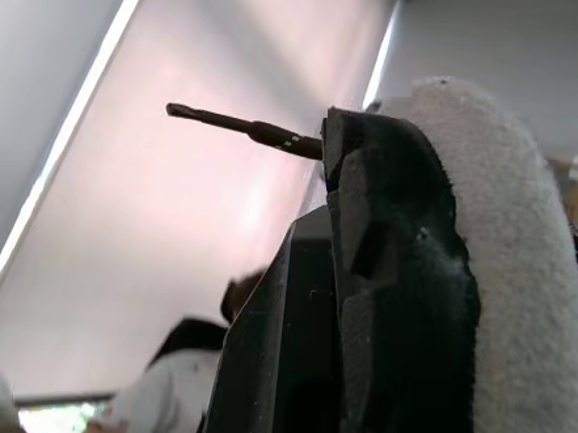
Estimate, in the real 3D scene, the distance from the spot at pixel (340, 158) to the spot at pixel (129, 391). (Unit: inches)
They're about 46.9 inches apart.
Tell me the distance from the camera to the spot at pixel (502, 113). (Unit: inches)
The spot at pixel (502, 113) sits about 2.5 inches away.
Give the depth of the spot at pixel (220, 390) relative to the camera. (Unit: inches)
That's 2.6 inches.
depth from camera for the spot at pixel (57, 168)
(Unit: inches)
It's 42.0 inches away.
